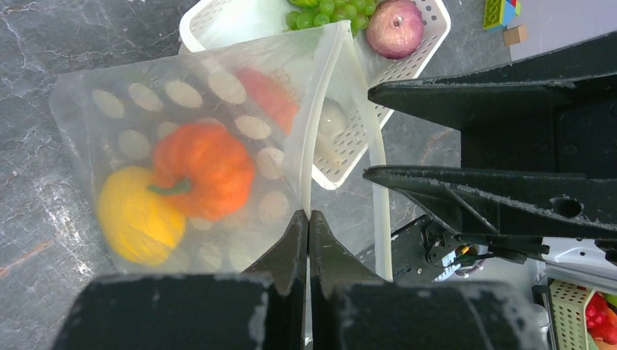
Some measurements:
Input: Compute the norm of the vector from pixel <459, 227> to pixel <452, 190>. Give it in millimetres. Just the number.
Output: 42
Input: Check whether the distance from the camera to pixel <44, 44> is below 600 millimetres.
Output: yes
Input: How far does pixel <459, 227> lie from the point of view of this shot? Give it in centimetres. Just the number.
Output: 17.3
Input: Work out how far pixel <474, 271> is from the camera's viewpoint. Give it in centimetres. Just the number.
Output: 60.3
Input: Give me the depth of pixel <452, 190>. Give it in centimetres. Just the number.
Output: 14.2
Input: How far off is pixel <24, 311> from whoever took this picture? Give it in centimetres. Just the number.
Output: 26.7
